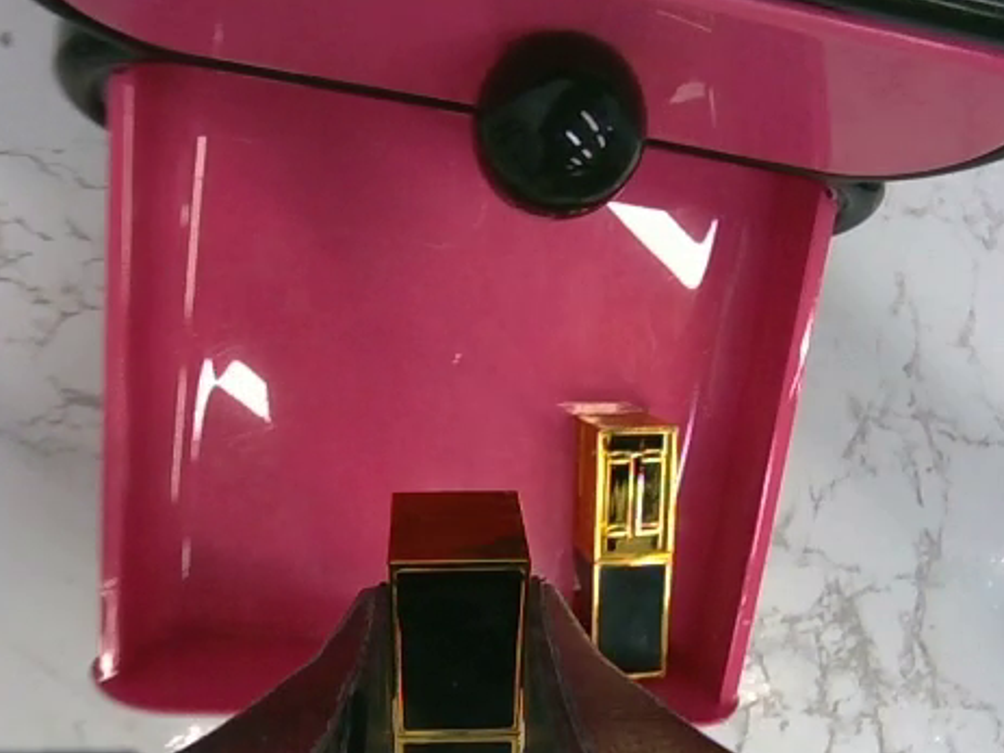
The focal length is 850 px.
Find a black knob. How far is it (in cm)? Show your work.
Location: (558, 122)
Edge pixels: (561, 33), (561, 215)
Size in pixels = 215 − 33 = 182 px
Physical size ≈ 2.9 cm
Distance = focal length × physical size / size in pixels = 850 × 2.9 / 182 = 13.5 cm
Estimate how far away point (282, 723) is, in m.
0.086
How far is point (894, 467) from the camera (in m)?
0.335
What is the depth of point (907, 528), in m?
0.337
